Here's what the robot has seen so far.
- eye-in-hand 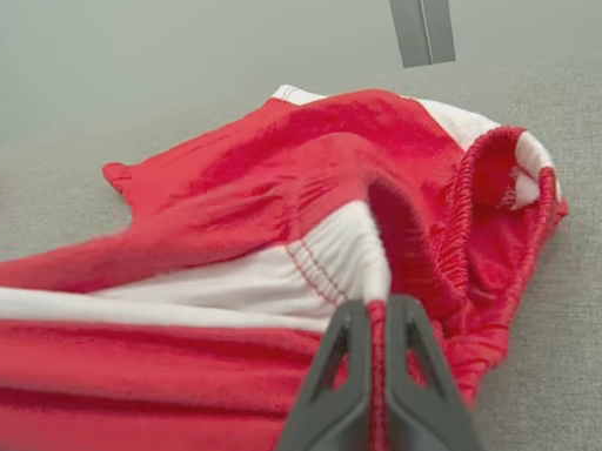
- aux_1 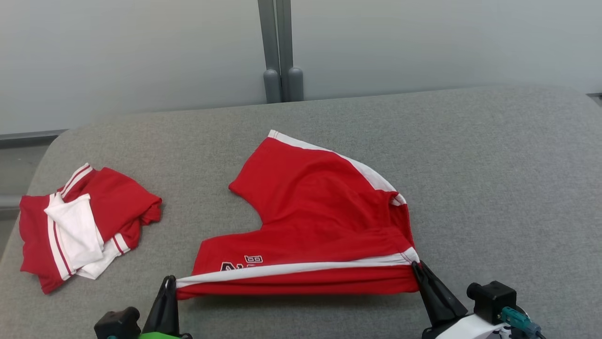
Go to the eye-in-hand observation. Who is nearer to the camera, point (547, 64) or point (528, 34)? Point (547, 64)
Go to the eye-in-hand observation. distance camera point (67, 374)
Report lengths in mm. 161 mm
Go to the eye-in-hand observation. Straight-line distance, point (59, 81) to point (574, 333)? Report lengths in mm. 998 mm
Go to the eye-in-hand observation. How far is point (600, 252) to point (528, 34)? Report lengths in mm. 561 mm
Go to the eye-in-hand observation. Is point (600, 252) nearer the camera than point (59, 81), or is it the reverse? Point (600, 252)
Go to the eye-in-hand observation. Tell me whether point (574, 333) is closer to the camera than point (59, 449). No
